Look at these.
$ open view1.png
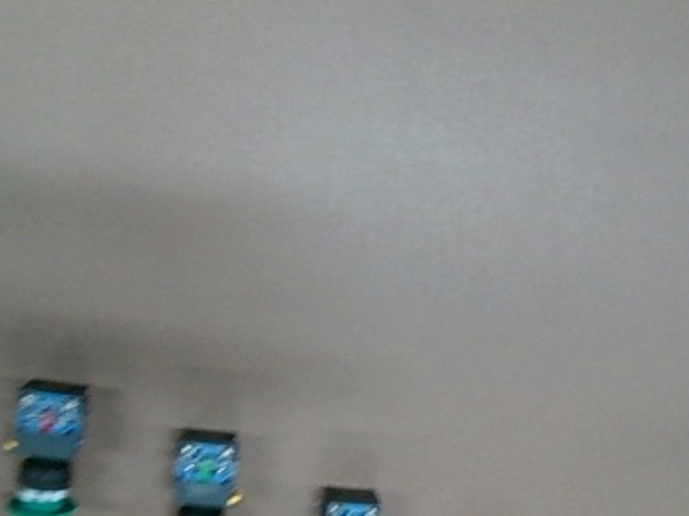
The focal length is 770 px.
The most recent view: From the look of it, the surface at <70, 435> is 0.434 metres from the camera.
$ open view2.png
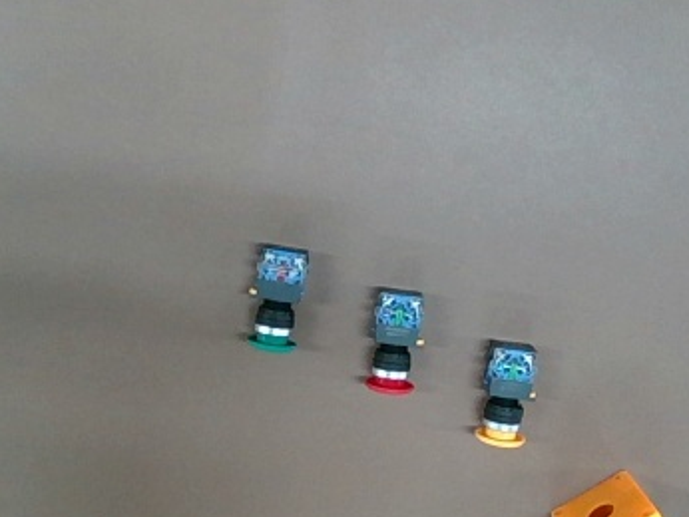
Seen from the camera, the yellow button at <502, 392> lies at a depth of 0.580 metres.
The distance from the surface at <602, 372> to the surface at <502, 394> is 0.087 metres.
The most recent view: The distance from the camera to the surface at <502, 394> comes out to 0.580 metres.
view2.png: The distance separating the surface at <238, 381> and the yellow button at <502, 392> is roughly 0.206 metres.
